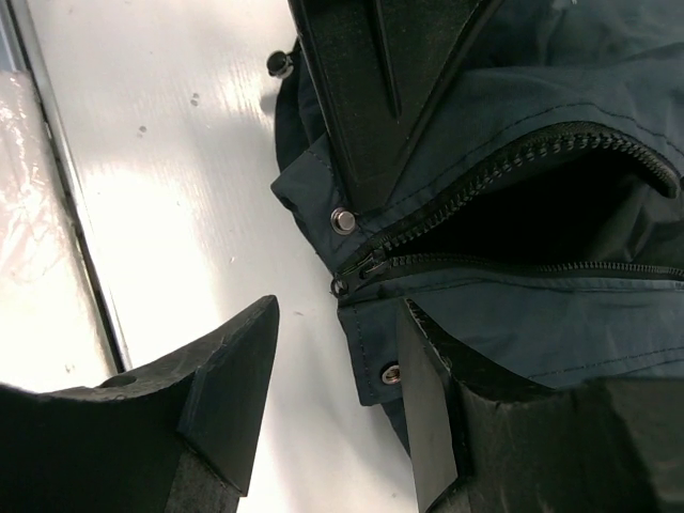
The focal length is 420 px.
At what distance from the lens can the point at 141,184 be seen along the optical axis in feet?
0.873

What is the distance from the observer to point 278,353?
278mm

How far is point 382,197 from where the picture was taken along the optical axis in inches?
5.59

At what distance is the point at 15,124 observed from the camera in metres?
0.246

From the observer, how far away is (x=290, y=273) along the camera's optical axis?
0.286 m

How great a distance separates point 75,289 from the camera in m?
0.245

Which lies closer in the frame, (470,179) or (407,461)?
(470,179)

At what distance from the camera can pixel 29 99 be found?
0.252 m

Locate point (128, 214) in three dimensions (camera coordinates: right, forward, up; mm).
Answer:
(-139, 262, 25)

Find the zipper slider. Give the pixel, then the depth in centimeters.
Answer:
(358, 273), 15.9 centimeters

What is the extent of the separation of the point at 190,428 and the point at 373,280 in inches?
4.09

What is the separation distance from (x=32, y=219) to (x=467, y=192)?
24.8cm

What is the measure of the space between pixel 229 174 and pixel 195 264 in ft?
0.210

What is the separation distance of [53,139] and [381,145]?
8.96 inches

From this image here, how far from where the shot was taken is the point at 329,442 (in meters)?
0.280

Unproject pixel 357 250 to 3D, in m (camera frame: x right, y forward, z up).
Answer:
(0.002, 0.154, 0.001)

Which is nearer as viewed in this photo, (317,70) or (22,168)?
(317,70)

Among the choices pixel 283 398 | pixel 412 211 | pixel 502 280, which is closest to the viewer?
pixel 412 211
